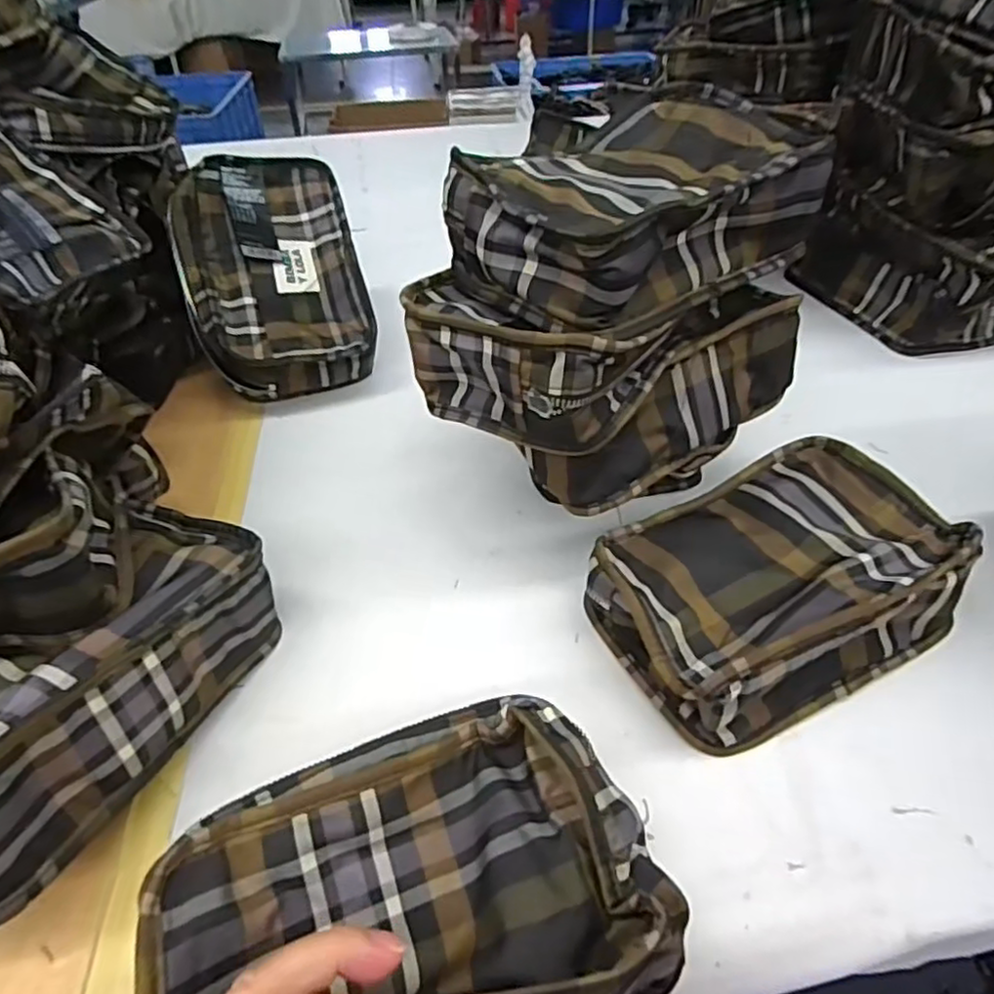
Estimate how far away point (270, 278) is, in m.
0.515
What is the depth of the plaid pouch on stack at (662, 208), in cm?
35.0
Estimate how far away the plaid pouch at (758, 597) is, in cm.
36.2
